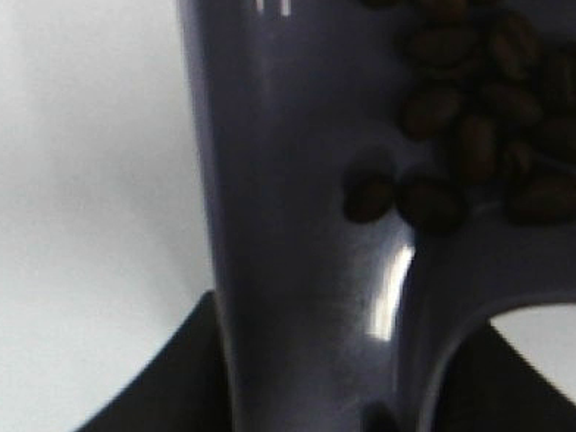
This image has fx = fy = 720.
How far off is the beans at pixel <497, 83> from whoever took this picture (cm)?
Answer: Approximately 10cm.
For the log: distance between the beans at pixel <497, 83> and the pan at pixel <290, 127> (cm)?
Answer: Just about 3cm.
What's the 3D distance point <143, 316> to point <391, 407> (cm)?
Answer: Roughly 5cm.
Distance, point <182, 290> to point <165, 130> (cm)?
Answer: It comes to 3cm.
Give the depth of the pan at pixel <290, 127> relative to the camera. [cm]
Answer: About 11cm from the camera.
